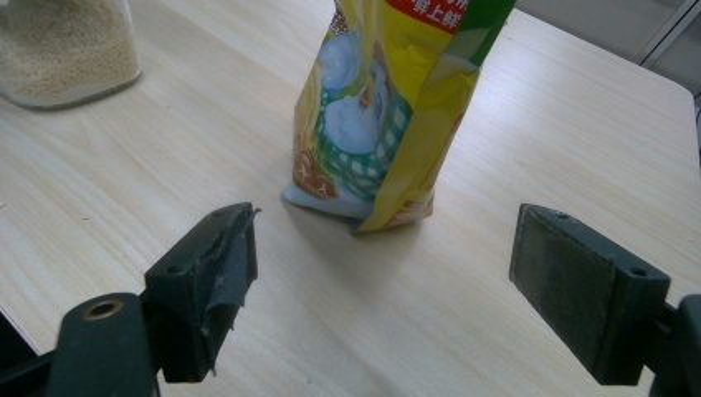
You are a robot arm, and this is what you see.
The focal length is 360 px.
> Range to the yellow stand-up seasoning pouch located at (381,106) (centimetres)? Tell me briefly.
Depth: 12.4 centimetres.
> What's the camera depth reading for point (209,358) (centimetres)? Tell me briefly.
Maybe 6.9 centimetres.
> How much deeper does point (326,212) sit in the image than point (465,333) (centimetres)? Tell me briefly.
The gap is 2.7 centimetres.
> Determine whether point (420,373) or point (490,247) is closer to the camera. Tell me briefly.
Going with point (420,373).
> How far is point (343,202) from me, looking through this camera (centimetres)? Tell me briefly.
16.0 centimetres.
> Checking: how far is point (184,306) from my camera right now (centimetres)? Tell me briefly.
6.4 centimetres from the camera.
> Calculate the distance from the yellow stand-up seasoning pouch located at (381,106) to point (184,306). (in centimetres) Tell me briefly.
roughly 8.9 centimetres
